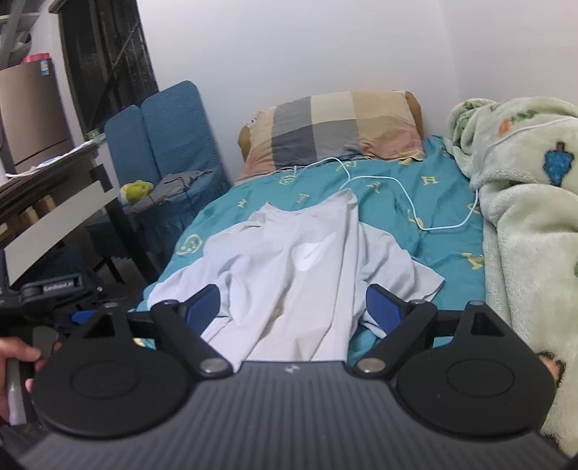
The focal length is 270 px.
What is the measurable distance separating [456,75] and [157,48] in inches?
63.08

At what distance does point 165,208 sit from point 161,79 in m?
0.798

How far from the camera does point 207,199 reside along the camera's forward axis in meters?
1.115

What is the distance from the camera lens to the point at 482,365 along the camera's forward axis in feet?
0.150

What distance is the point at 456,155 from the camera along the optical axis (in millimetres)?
621

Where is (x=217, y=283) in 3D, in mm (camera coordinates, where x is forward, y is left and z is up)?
(436, 128, -100)

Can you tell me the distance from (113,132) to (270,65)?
100.9 centimetres

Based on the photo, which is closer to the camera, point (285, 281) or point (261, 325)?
point (261, 325)

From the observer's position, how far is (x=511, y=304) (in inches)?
7.29

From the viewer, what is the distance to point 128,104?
1.408m

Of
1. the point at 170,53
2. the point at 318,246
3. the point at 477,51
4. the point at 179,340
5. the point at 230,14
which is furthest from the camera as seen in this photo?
the point at 170,53

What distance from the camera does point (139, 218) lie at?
3.476ft

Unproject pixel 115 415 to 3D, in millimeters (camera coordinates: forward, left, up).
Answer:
(32, 34, -36)

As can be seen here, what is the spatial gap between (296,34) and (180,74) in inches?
25.80

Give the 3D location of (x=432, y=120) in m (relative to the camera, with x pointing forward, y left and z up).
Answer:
(1.118, -0.682, 0.506)

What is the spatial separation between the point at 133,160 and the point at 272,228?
1229mm

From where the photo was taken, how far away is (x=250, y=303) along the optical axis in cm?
38.2

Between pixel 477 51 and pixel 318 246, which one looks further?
pixel 477 51

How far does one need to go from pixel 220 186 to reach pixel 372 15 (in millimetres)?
1138

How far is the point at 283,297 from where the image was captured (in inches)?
15.34

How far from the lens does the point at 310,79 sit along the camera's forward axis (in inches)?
44.83

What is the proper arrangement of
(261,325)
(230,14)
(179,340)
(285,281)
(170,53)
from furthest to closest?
(170,53) > (230,14) > (285,281) > (261,325) > (179,340)
